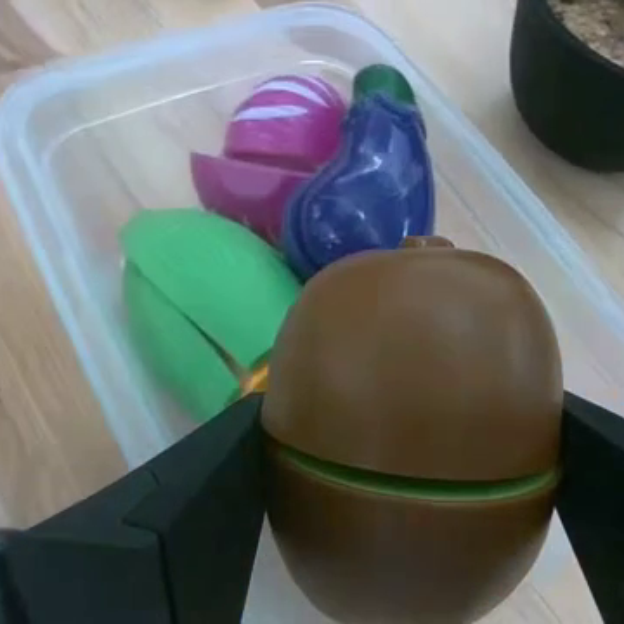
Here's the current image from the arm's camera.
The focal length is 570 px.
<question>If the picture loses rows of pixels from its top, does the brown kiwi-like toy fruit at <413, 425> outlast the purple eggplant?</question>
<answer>yes</answer>
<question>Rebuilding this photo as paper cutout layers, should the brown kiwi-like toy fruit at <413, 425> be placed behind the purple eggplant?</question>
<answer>no</answer>
